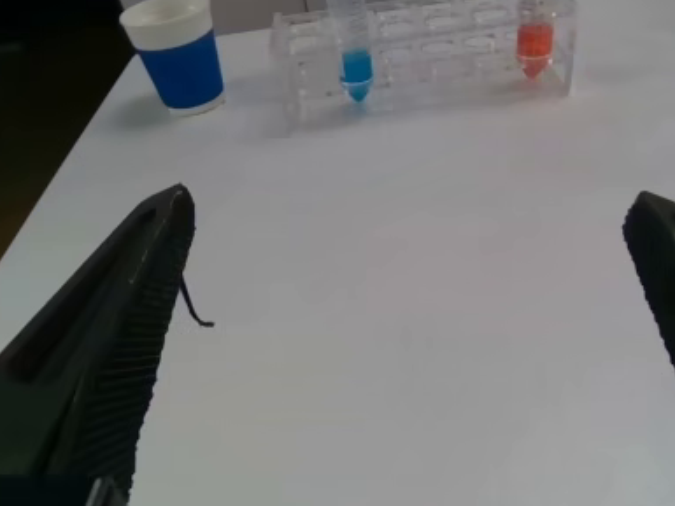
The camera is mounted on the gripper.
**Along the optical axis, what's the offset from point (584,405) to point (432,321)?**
49mm

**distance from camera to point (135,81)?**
603mm

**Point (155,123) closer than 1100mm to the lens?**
Yes

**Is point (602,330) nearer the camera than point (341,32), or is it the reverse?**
Point (602,330)

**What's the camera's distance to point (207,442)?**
281mm

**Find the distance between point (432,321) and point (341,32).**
255mm

